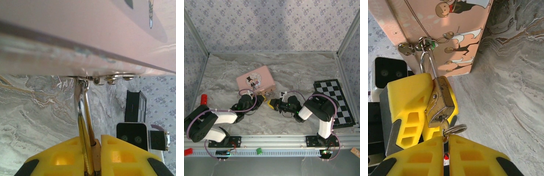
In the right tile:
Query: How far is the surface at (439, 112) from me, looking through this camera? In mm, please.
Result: It's about 92 millimetres away.
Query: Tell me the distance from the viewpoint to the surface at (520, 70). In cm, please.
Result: 12.7 centimetres from the camera.
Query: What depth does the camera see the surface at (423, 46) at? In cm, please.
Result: That's 12.5 centimetres.
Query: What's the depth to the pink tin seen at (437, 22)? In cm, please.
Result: Roughly 10.9 centimetres.
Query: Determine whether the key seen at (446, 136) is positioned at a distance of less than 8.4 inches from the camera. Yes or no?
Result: yes
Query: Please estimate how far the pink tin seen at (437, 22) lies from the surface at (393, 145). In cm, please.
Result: About 10.1 centimetres apart.
